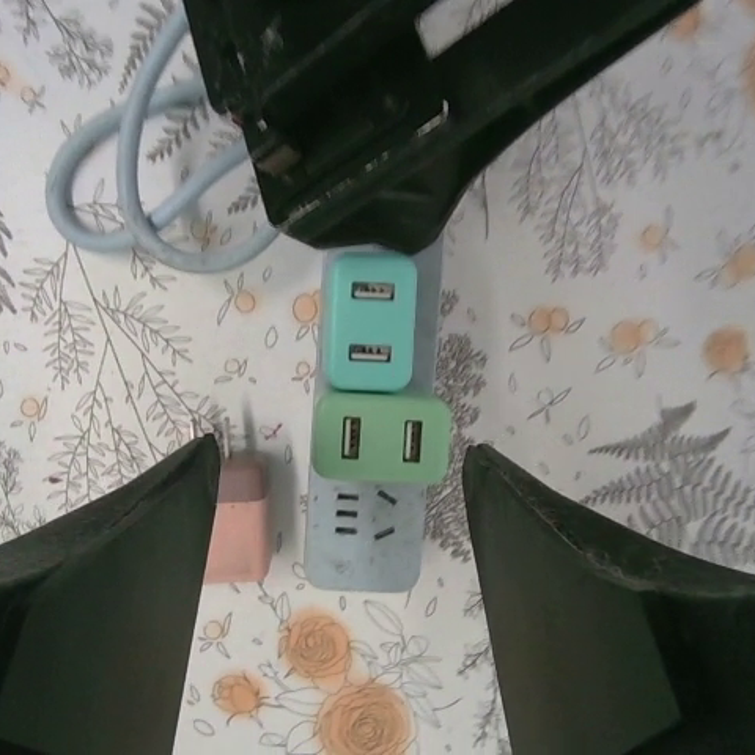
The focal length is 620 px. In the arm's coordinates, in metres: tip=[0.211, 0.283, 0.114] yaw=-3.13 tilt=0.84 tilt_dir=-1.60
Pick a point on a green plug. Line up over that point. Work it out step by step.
Green plug: at (381, 441)
Spot straight below the gripper: (337, 437)
Offset right in the picture ≈ 0.013 m
Offset up in the picture ≈ -0.001 m
Picture right, in the arm's axes = (cos(yaw), sin(yaw)) = (cos(-3.13), sin(-3.13)) = (-1.000, -0.012)
Picture up, in the arm's axes = (-sin(yaw), cos(yaw)) = (0.012, -1.000)
Move = offset right × picture right + offset up × picture up = 0.013 × (-1.000, -0.012) + (-0.001) × (0.012, -1.000) = (-0.013, 0.001) m
Goal = tip + move = (0.211, 0.283) + (-0.013, 0.001) = (0.198, 0.284) m
Distance to move = √((-0.013)² + 0.001²) = 0.013 m
Lined up already (within 0.02 m)? 0.013 < 0.02, so yes
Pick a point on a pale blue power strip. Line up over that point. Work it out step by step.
Pale blue power strip: at (365, 543)
Spot straight below the gripper: (337, 437)
Offset right in the picture ≈ 0.011 m
Offset up in the picture ≈ -0.044 m
Picture right, in the arm's axes = (cos(yaw), sin(yaw)) = (cos(-3.13), sin(-3.13)) = (-1.000, -0.012)
Picture up, in the arm's axes = (-sin(yaw), cos(yaw)) = (0.012, -1.000)
Move = offset right × picture right + offset up × picture up = 0.011 × (-1.000, -0.012) + (-0.044) × (0.012, -1.000) = (-0.012, 0.044) m
Goal = tip + move = (0.211, 0.283) + (-0.012, 0.044) = (0.199, 0.327) m
Distance to move = √((-0.012)² + 0.044²) = 0.046 m
Lined up already (within 0.02 m)? 0.046 ≥ 0.02, so no
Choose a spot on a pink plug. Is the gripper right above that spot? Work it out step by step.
Pink plug: at (239, 532)
Spot straight below the gripper: (337, 437)
Offset right in the picture ≈ -0.034 m
Offset up in the picture ≈ -0.041 m
Picture right, in the arm's axes = (cos(yaw), sin(yaw)) = (cos(-3.13), sin(-3.13)) = (-1.000, -0.012)
Picture up, in the arm's axes = (-sin(yaw), cos(yaw)) = (0.012, -1.000)
Move = offset right × picture right + offset up × picture up = -0.034 × (-1.000, -0.012) + (-0.041) × (0.012, -1.000) = (0.034, 0.041) m
Goal = tip + move = (0.211, 0.283) + (0.034, 0.041) = (0.245, 0.324) m
Distance to move = √(0.034² + 0.041²) = 0.053 m
Lined up (within 0.02 m)? 0.053 ≥ 0.02, so no
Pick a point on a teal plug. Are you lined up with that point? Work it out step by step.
Teal plug: at (368, 320)
Spot straight below the gripper: (337, 437)
Offset right in the picture ≈ 0.009 m
Offset up in the picture ≈ 0.035 m
Picture right, in the arm's axes = (cos(yaw), sin(yaw)) = (cos(-3.13), sin(-3.13)) = (-1.000, -0.012)
Picture up, in the arm's axes = (-sin(yaw), cos(yaw)) = (0.012, -1.000)
Move = offset right × picture right + offset up × picture up = 0.009 × (-1.000, -0.012) + 0.035 × (0.012, -1.000) = (-0.009, -0.035) m
Goal = tip + move = (0.211, 0.283) + (-0.009, -0.035) = (0.202, 0.248) m
Distance to move = √((-0.009)² + (-0.035)²) = 0.036 m
Lined up (within 0.02 m)? 0.036 ≥ 0.02, so no
